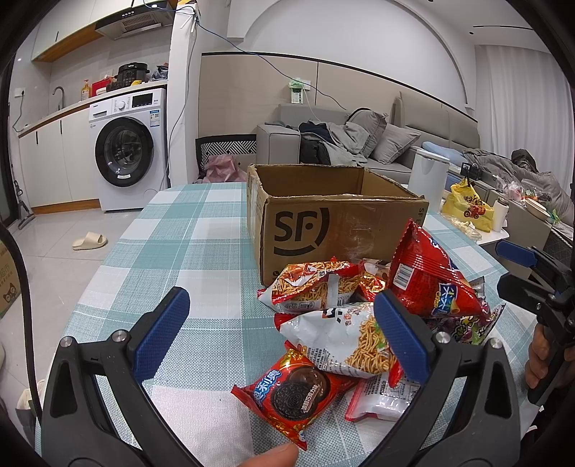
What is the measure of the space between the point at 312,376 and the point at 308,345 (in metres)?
0.029

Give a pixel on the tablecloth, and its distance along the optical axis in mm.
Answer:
(179,251), 350 mm

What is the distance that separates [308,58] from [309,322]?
265.6 cm

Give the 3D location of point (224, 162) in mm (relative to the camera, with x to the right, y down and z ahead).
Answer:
(-607, -670, 2224)

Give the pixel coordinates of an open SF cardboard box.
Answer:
[323,223]

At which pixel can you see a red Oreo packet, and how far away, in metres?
[295,391], 0.141 metres

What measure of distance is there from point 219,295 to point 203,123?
2300mm

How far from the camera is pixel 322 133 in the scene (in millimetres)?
1790

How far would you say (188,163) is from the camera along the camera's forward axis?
1.760 m

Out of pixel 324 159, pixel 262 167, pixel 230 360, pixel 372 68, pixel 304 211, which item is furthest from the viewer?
pixel 372 68

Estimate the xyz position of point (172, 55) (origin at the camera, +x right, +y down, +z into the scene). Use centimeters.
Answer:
(-89.1, -138.4, 123.2)

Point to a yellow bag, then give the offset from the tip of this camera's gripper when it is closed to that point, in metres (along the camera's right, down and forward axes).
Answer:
[463, 204], offset (0.869, -0.133, 0.662)

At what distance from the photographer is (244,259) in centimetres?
35.1

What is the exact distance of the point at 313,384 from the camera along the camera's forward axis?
0.485 ft

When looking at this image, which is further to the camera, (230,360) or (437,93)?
(437,93)

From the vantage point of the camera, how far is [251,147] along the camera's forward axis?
2271mm

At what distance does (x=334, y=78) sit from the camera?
2093 mm

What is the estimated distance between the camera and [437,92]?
91.04 inches

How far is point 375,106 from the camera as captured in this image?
229.7 centimetres

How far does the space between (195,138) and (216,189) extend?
1.742 metres

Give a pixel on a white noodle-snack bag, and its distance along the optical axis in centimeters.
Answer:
(344, 341), 15.2 centimeters

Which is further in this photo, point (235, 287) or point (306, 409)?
point (235, 287)
